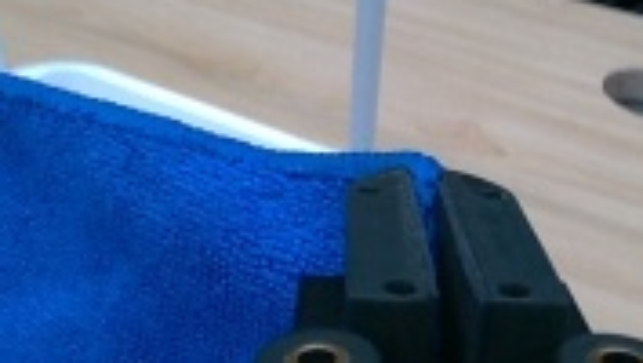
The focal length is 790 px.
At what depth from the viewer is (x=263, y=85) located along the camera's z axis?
0.362 m

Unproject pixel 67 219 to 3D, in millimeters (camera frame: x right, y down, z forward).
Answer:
(-53, 8, 169)

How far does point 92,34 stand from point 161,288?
0.274 metres

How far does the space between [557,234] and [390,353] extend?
219 millimetres

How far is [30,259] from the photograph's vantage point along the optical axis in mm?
171

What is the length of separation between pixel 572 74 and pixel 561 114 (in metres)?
0.041

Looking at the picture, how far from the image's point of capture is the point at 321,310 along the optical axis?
0.293 feet

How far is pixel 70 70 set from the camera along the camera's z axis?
0.359m

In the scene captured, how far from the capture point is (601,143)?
0.333m

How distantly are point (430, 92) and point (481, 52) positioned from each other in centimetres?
5.0

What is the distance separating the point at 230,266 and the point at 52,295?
4.6 centimetres

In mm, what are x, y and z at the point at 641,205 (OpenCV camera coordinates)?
(123, 9, 297)

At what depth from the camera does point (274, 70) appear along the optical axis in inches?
14.76

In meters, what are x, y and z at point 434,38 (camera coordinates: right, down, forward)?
(0.059, -0.074, 0.408)

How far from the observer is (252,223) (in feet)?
0.470

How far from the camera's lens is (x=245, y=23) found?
1.358 ft

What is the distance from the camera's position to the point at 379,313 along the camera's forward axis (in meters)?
0.078
